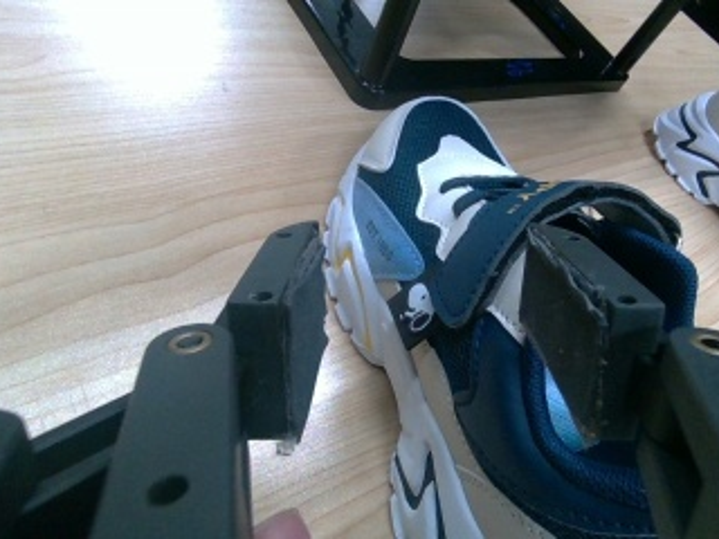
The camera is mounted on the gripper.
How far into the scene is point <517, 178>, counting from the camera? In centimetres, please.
18.4 centimetres
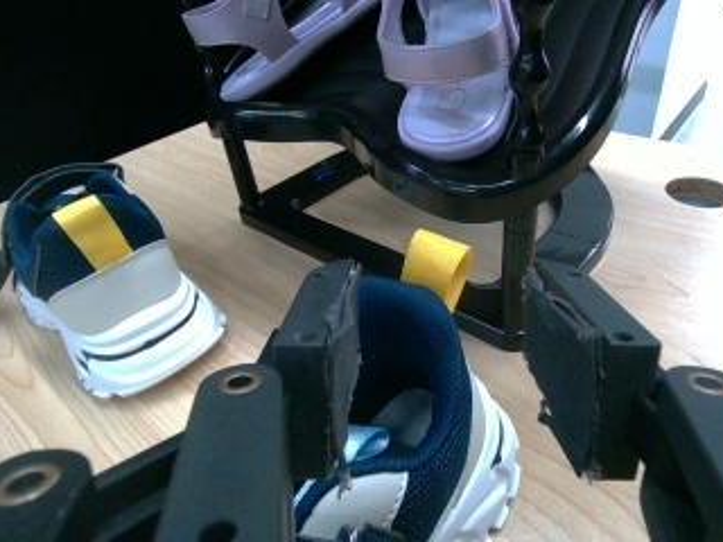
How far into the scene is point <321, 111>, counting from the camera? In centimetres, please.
29.3 centimetres
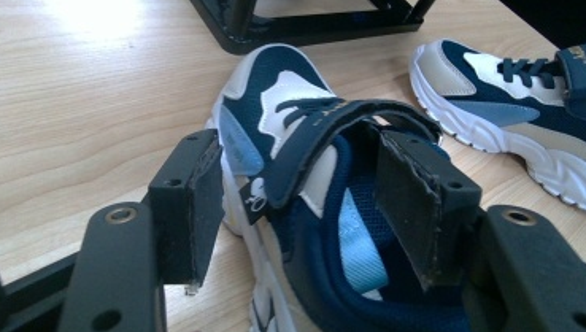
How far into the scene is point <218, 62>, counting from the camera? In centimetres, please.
26.3 centimetres
